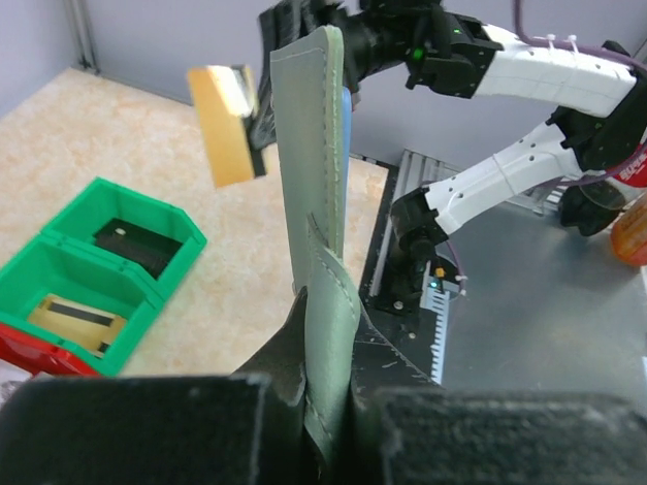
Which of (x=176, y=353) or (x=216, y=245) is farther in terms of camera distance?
(x=216, y=245)

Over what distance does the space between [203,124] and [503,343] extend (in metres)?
0.58

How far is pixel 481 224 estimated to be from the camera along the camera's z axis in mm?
858

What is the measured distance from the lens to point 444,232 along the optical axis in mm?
634

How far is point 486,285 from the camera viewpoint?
764 millimetres

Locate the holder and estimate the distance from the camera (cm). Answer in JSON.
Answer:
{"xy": [315, 149], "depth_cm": 9.5}

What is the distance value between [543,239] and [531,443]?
0.93m

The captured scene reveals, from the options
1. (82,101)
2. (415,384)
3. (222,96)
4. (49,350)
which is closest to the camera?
(415,384)

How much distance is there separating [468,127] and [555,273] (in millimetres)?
323

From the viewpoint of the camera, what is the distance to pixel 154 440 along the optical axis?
1.25 inches

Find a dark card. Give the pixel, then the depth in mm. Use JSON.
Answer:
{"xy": [134, 245], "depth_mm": 666}

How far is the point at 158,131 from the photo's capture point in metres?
0.86

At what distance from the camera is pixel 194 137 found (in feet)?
2.84

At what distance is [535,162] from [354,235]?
12.74 inches

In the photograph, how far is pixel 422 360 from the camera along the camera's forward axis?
648 millimetres

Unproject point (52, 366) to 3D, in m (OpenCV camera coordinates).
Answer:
(-0.311, 0.143, 0.512)

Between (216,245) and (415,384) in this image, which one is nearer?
(415,384)

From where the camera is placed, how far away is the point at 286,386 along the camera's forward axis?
73mm

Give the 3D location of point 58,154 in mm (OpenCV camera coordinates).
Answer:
(-460, -153, 775)
